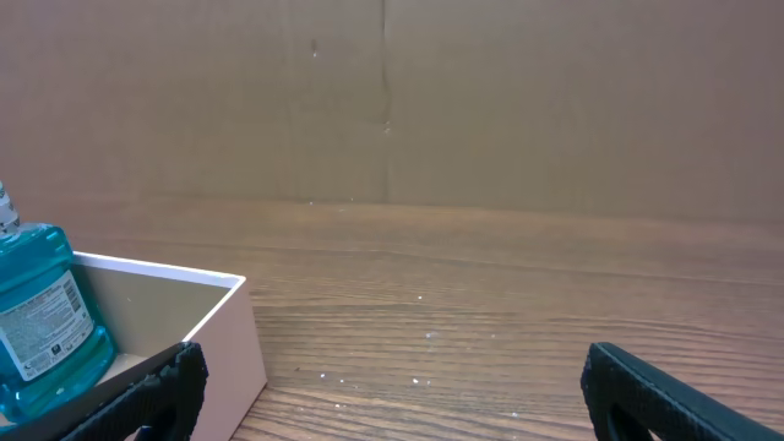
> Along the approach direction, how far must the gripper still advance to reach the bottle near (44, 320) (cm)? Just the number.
14.8
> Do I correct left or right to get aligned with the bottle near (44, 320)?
left
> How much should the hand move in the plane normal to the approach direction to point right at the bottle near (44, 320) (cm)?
left: 24.2, down: 10.8
